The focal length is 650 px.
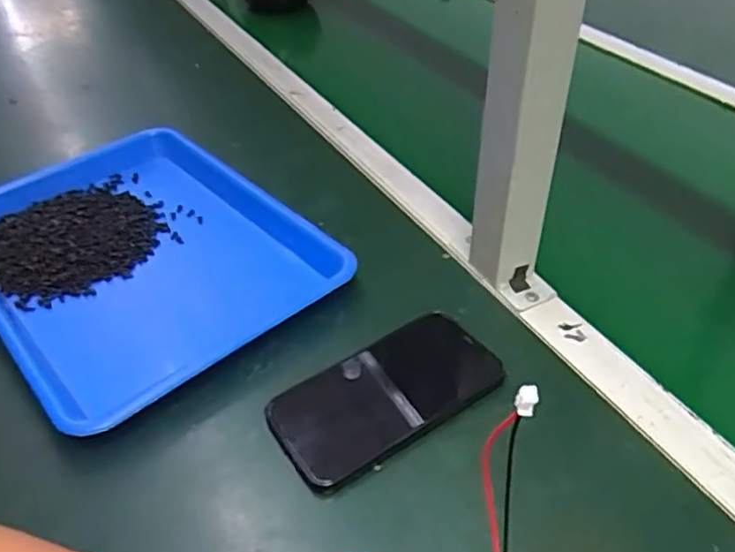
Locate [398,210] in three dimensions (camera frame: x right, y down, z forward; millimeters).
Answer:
(29, -62, 616)

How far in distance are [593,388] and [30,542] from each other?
0.359 m

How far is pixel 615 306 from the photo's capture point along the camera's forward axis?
0.911 m

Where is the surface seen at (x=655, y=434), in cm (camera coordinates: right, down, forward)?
(18.9, 10.4, 43.5)

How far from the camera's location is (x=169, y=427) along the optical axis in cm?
45.1

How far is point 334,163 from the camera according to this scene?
70.5cm

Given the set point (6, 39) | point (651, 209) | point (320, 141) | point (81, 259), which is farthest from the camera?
point (6, 39)

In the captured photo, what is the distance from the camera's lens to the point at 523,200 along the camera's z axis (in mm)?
487

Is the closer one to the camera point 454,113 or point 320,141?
point 320,141

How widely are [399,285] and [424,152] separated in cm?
64.7

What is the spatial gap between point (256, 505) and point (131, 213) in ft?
1.098

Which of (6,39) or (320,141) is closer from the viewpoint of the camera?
(320,141)

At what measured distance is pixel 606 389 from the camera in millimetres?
462

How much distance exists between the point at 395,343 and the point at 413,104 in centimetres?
67.3

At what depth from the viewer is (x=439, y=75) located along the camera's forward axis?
96.7cm

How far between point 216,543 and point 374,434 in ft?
0.378

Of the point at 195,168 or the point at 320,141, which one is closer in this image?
the point at 195,168

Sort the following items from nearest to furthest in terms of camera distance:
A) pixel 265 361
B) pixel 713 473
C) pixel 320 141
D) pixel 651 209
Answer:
pixel 713 473 < pixel 265 361 < pixel 320 141 < pixel 651 209

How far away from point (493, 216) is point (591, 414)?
16.0 cm

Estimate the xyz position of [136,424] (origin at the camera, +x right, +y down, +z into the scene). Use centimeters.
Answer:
(-16.0, 10.2, 45.1)

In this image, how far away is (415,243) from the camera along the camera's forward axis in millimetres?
585

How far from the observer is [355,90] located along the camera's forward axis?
1101mm

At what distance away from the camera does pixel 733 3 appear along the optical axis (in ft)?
4.130
